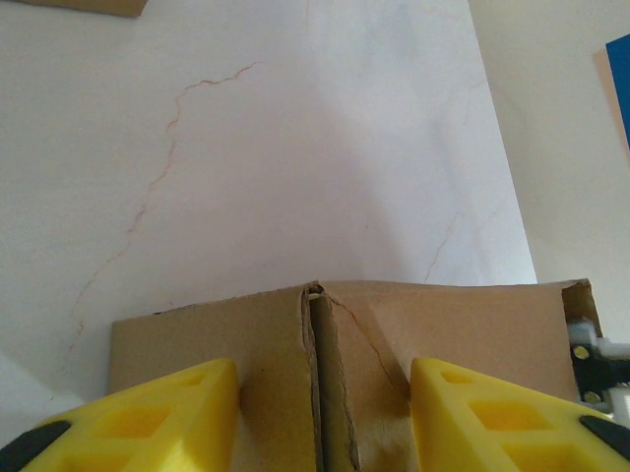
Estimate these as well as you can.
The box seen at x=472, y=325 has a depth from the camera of 11.7 centimeters.
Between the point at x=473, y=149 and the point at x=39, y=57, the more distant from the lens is the point at x=473, y=149.
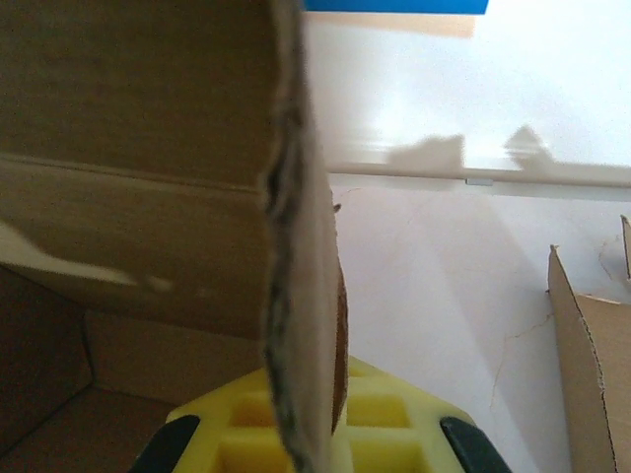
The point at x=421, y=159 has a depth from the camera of 36.8 centimeters.
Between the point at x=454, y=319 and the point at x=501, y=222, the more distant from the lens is the point at x=501, y=222.
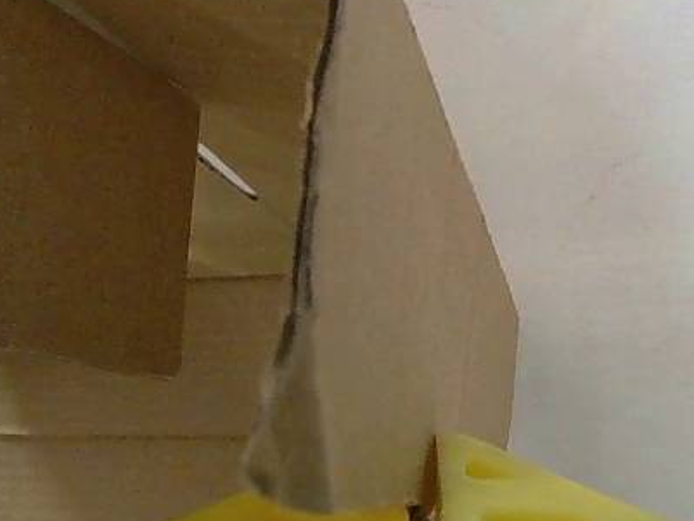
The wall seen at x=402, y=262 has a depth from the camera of 7.3 centimeters.
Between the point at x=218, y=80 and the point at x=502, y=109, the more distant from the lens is the point at x=502, y=109.
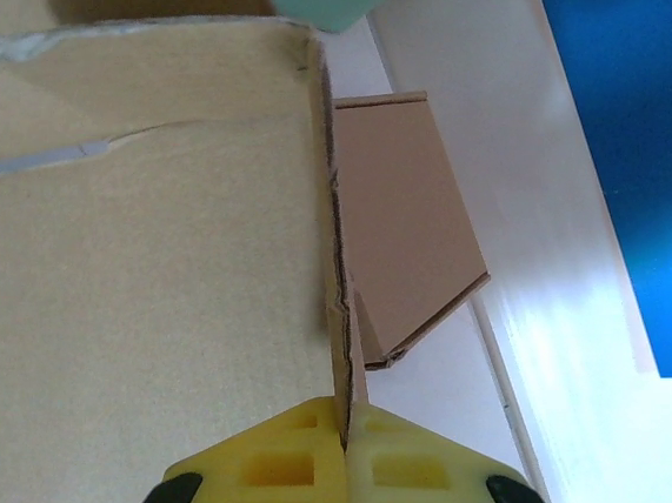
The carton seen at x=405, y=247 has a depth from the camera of 29.3 centimeters.
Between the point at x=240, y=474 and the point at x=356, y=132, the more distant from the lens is the point at x=356, y=132.
